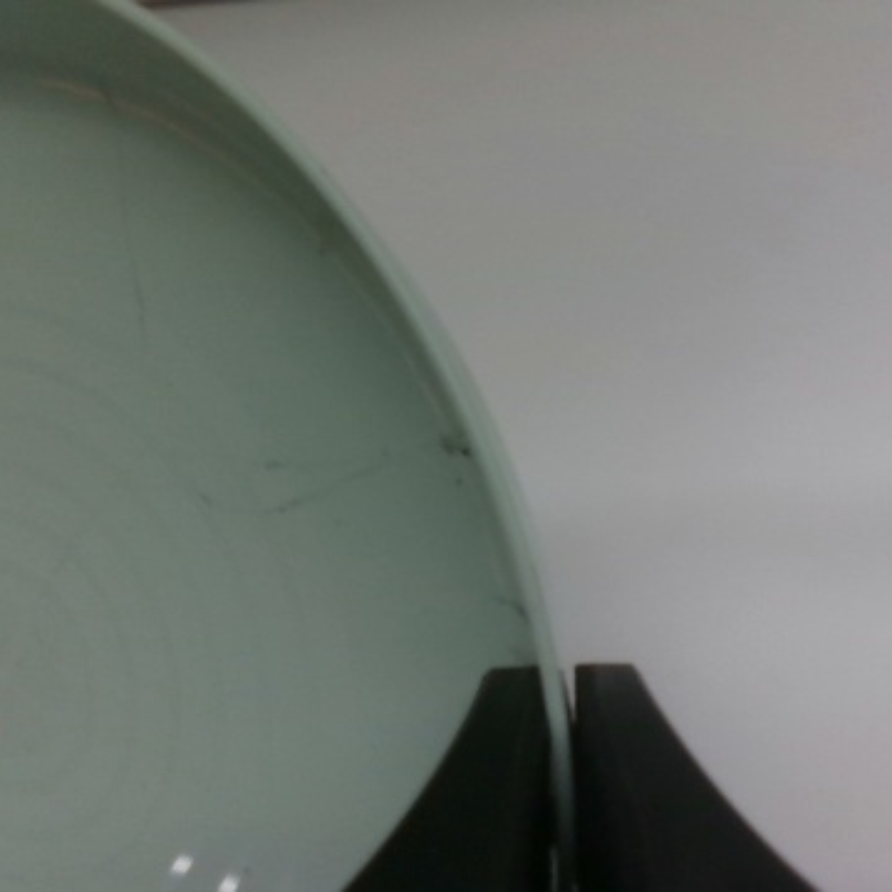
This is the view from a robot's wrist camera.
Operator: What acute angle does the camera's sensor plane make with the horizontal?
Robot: 17°
